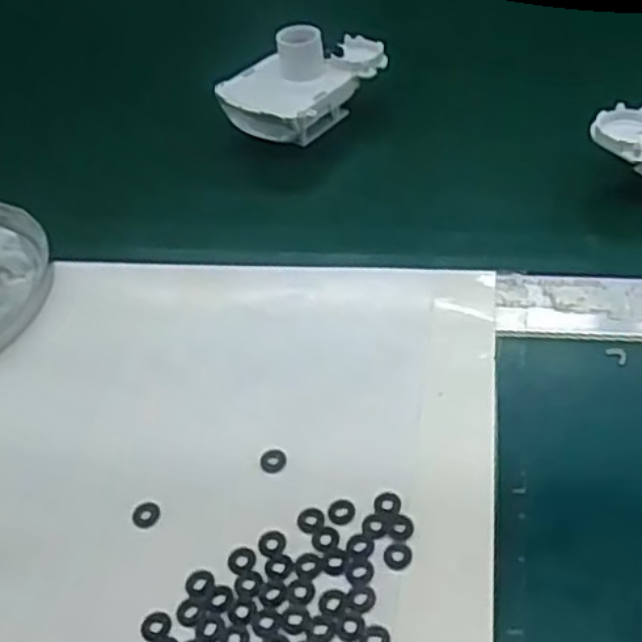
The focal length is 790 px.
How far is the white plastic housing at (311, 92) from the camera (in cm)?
50.7
